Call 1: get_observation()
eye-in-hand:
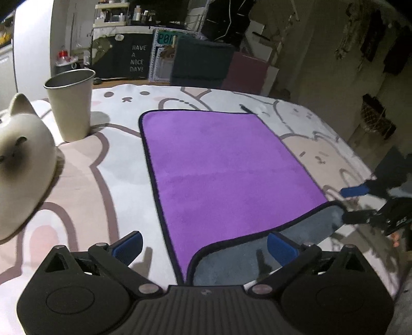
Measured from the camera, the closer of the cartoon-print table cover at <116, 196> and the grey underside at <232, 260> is the grey underside.
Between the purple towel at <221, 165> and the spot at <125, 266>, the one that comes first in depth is the spot at <125, 266>.
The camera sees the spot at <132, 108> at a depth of 35.3 cm.
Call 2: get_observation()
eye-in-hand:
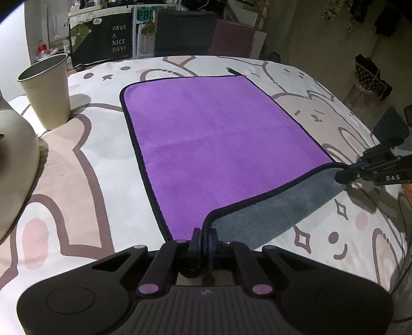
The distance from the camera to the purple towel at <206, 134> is 25.5 cm.
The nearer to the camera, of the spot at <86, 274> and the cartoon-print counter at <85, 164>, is the spot at <86, 274>.
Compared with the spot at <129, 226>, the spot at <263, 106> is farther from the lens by 16.5 cm.
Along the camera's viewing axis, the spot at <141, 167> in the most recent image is 20.7 cm out.
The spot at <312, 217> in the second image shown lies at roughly 21.7 cm from the camera.
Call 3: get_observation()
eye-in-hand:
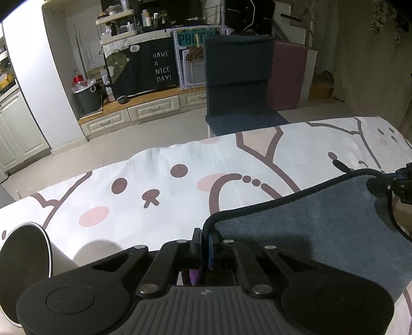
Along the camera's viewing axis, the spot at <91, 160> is 145.3 cm out.
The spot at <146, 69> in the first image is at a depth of 163.3 cm.
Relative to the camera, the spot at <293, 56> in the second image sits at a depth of 219.3 cm.
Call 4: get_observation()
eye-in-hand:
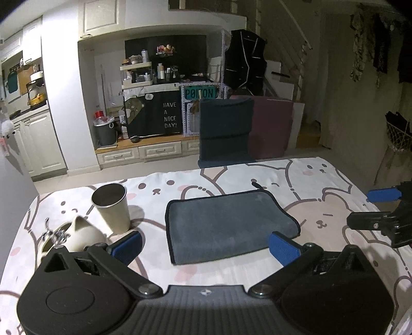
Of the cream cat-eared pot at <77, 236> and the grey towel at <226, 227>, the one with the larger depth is the grey towel.
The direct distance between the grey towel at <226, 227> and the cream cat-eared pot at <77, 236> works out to 32.0 cm.
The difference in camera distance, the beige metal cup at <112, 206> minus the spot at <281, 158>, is -197.1 cm.
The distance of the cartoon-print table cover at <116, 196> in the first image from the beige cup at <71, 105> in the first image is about 15.3 cm.
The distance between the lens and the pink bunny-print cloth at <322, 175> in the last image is 63.3 cm.
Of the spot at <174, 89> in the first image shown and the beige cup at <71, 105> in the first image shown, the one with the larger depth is the spot at <174, 89> in the first image shown.
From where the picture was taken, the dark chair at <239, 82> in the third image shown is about 83.2 cm away.
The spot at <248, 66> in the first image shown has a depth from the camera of 168.2 cm.
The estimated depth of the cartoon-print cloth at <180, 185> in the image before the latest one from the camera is 25.1 cm.
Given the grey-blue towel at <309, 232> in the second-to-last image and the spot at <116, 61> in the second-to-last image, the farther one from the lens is the spot at <116, 61> in the second-to-last image.
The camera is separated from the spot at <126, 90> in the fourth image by 168.8 cm.
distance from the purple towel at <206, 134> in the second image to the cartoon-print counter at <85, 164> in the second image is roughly 16.3 cm
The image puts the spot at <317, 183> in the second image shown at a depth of 23.4 cm.
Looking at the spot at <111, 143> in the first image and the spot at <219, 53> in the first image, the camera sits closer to the spot at <111, 143> in the first image.
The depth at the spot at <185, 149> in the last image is 216.2 cm.
